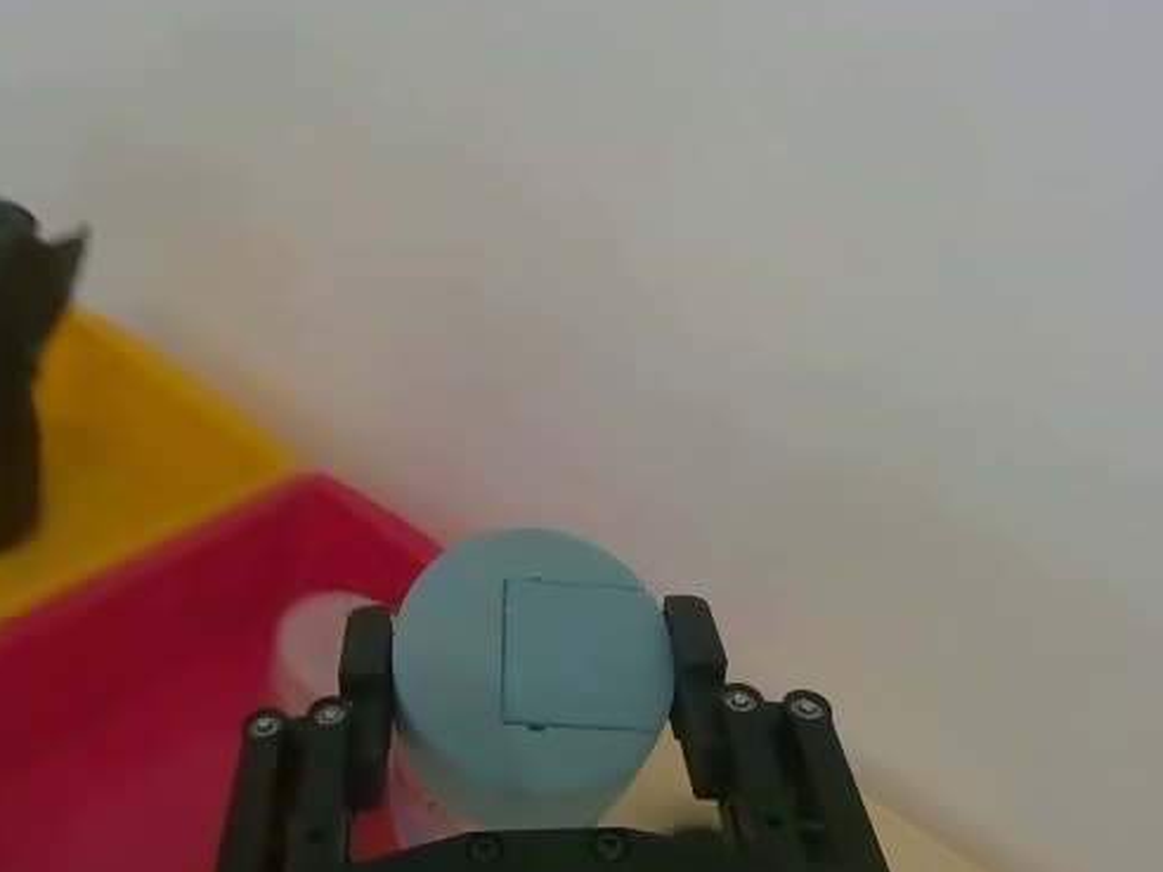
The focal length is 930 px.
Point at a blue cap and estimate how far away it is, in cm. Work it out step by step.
Location: (525, 662)
Edges: (397, 684), (673, 672)
Apparent size = sqrt((673 - 397)^2 + (684 - 672)^2) = 276 px
True size ≈ 4.6 cm
Depth = focal length * true size / apparent size = 930 * 4.6 / 276 = 15.5 cm
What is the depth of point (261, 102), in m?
0.47
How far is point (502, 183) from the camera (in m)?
0.41
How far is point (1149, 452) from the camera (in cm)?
28.6
